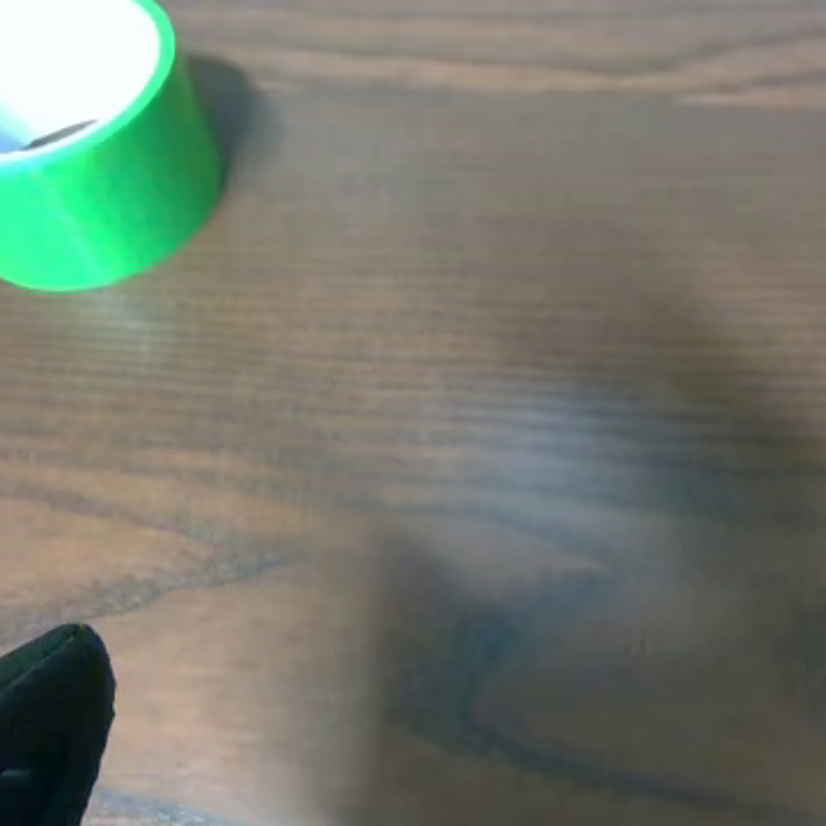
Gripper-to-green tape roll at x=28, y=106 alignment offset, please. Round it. 0.15 m left, 0.06 m up
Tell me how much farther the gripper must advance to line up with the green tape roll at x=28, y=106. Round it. 0.21 m
